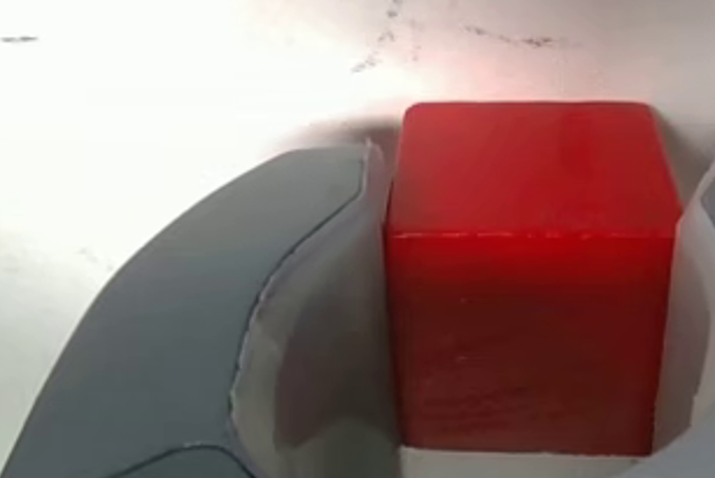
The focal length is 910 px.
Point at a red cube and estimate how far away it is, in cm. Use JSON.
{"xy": [534, 213], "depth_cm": 11.8}
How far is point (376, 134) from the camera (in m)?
0.156
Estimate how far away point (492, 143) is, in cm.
13.5
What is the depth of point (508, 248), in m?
0.115
